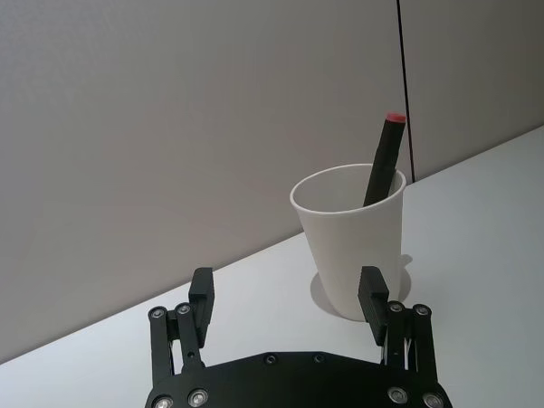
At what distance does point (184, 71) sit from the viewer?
347mm

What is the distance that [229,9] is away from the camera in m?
0.34

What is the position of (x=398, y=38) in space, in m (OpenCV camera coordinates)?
(0.153, -0.200, 0.427)

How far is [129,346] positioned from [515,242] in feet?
1.27

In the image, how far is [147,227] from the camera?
38.4 cm

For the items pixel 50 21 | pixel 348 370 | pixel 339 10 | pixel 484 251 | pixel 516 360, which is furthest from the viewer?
pixel 339 10

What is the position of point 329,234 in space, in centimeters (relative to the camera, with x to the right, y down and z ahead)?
(4.1, 2.2, 25.5)

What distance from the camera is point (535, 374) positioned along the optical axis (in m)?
0.23

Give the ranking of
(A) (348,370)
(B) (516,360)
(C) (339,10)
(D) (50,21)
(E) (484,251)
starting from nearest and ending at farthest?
(A) (348,370)
(B) (516,360)
(D) (50,21)
(E) (484,251)
(C) (339,10)

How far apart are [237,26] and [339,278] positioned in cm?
26.1

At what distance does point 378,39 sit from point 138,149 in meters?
0.30

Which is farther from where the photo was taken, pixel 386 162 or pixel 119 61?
pixel 119 61

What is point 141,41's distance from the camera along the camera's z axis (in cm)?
32.4

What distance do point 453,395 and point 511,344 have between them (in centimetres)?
6.2

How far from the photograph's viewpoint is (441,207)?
1.398 feet

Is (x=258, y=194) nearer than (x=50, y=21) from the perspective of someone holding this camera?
No

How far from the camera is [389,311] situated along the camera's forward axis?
149mm

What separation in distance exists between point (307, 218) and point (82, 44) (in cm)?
24.7

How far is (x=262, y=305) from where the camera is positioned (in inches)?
13.69

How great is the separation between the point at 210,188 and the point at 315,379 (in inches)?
12.14

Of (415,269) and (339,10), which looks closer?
(415,269)

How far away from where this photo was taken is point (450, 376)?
236 millimetres

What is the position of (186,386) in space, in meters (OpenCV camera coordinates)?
(-0.026, 0.056, 0.108)
